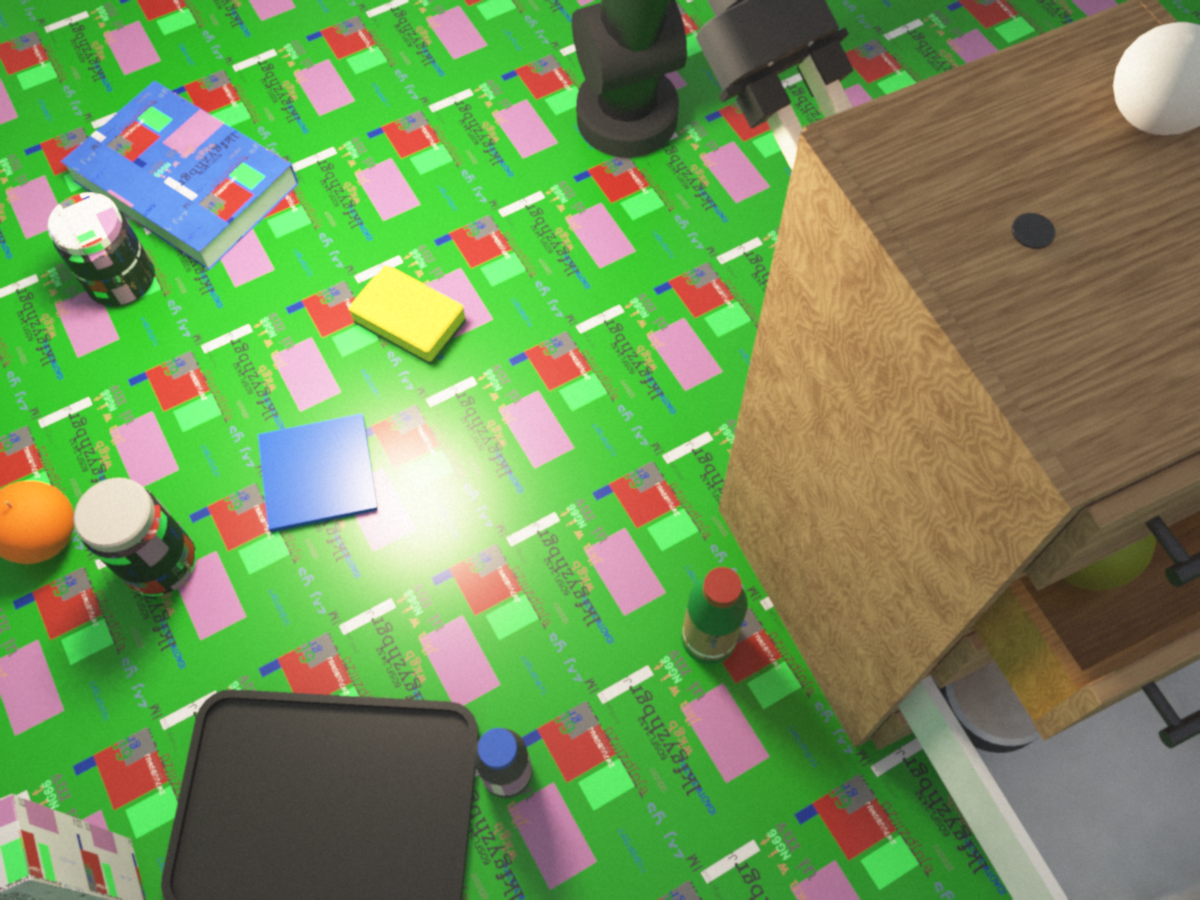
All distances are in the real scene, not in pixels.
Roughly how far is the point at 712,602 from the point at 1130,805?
345 millimetres

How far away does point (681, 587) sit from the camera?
3.494 ft

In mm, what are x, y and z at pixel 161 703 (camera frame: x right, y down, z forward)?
(-388, 224, 1020)

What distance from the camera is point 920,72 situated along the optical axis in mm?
1344

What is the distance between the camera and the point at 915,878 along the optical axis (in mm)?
951

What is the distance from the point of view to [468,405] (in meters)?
1.151

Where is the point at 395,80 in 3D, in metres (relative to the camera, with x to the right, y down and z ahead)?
(-0.238, -0.430, 1.343)

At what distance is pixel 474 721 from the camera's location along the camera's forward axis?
100.1 cm

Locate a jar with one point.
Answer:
(101,249)

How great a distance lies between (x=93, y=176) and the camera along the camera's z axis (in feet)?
4.069

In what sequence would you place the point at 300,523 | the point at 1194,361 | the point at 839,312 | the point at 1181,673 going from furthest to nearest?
the point at 300,523 → the point at 1181,673 → the point at 839,312 → the point at 1194,361

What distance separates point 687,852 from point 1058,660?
43.3cm

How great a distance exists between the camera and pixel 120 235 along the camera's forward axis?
1.138 m

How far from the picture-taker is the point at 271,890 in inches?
37.29

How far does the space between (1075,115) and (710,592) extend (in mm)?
442

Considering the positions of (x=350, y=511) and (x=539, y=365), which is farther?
(x=539, y=365)

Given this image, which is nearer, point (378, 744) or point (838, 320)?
point (838, 320)

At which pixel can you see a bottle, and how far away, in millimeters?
(503,762), 896 millimeters

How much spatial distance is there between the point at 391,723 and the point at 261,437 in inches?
12.41
